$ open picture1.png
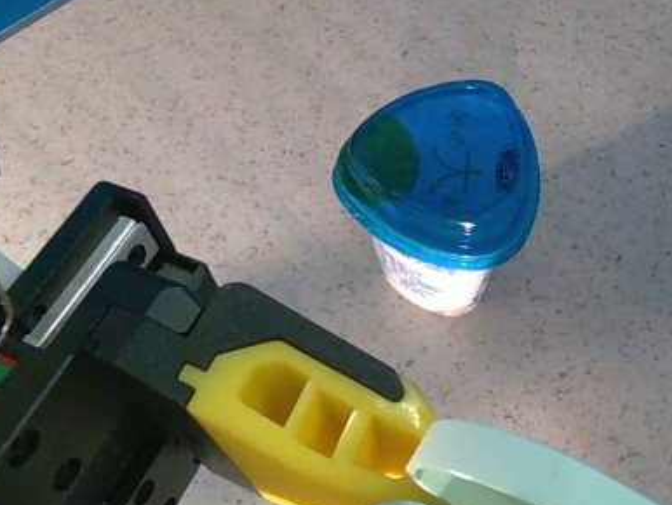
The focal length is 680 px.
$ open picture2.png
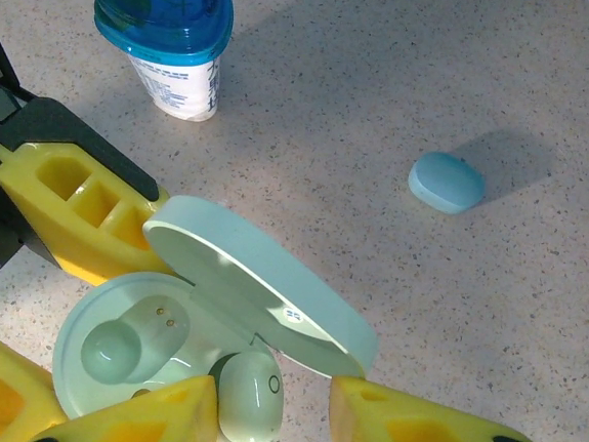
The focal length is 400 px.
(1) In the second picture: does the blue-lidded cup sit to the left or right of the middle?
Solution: left
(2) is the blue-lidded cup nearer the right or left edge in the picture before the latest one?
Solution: right
